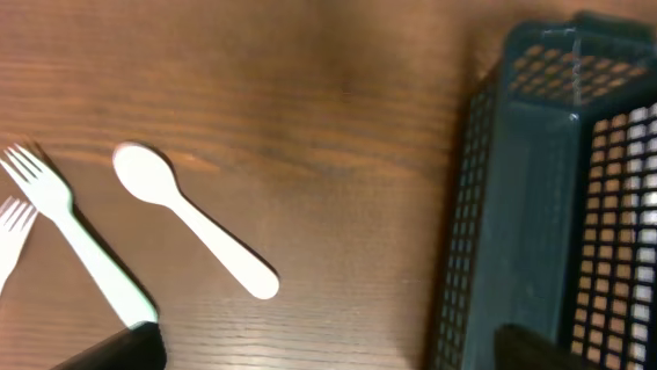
Prompt: From the fingertips, how far forward (along the gripper axis) is the white spoon @ (145, 175)? Measure in centimeters. No need to be exact. Write numbers in words.
Response: Nineteen centimetres.

Prompt: Does the end effector need a leftward or rightward shift to align with the black basket @ (566, 251)?
Response: Right.

Prompt: Give the horizontal offset in the image from the fingertips to the white fork @ (1, 238). Measure in centimeters. No need to be exact. Write numbers in words.
Response: Twenty-four centimetres to the left.

Prompt: Which side of the fingers is the white spoon @ (145, 175) on, and how far over? Measure in centimeters. No need to be exact. Write numbers in words.
Response: Fourteen centimetres to the left.

